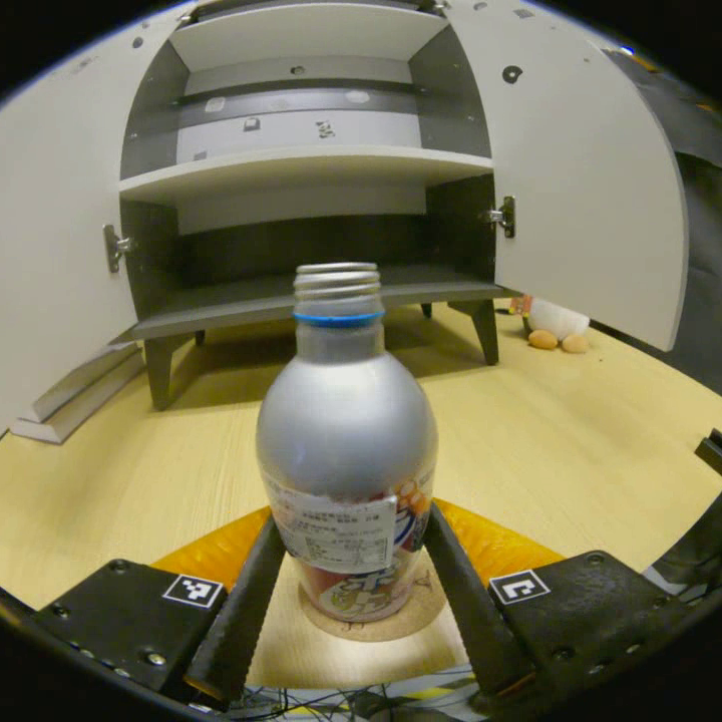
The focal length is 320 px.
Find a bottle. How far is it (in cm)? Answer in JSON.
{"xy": [348, 451], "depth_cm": 8.2}
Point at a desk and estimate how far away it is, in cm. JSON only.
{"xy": [571, 441], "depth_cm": 26.0}
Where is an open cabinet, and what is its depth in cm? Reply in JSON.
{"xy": [308, 169], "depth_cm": 32.3}
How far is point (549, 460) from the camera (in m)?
0.243
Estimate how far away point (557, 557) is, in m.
0.076
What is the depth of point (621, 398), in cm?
31.1
